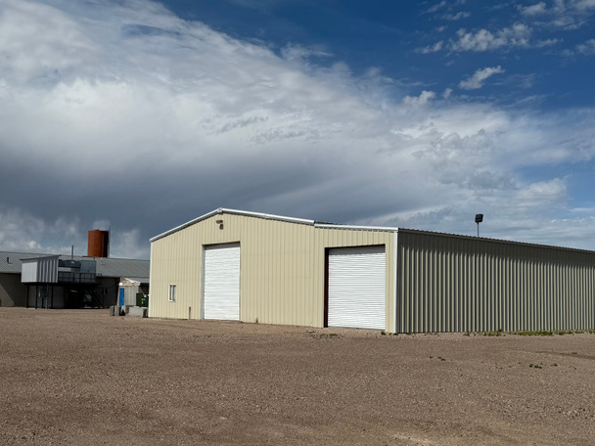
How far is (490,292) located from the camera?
3278 cm

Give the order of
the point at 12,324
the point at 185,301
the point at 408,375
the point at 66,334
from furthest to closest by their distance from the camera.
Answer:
the point at 185,301, the point at 12,324, the point at 66,334, the point at 408,375

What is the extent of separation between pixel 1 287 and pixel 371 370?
57.1 meters

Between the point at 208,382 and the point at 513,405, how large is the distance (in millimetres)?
5620

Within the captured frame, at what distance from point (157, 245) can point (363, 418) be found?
36042 mm

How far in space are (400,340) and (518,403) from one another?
41.5 feet

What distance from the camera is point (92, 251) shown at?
77.9m

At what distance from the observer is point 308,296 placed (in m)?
32.1

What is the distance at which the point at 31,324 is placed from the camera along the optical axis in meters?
32.9

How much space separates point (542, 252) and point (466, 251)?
263 inches

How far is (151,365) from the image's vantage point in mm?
16012

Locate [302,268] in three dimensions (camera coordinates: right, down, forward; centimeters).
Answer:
(24, 219, 3263)

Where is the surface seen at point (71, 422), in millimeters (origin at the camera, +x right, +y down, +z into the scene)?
(-3144, 2781, 9395)

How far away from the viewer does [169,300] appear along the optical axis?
4269 cm

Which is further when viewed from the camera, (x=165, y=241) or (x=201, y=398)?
(x=165, y=241)

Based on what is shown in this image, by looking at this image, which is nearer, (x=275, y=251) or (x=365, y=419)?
(x=365, y=419)

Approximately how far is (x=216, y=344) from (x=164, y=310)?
2198 centimetres

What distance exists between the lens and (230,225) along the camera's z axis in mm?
37597

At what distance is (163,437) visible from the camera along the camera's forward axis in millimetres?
8650

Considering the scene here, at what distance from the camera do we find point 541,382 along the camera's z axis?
46.2 ft

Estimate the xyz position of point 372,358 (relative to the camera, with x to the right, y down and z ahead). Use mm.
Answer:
(1966, 3589, 18108)

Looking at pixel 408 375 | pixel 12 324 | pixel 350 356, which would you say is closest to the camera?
pixel 408 375
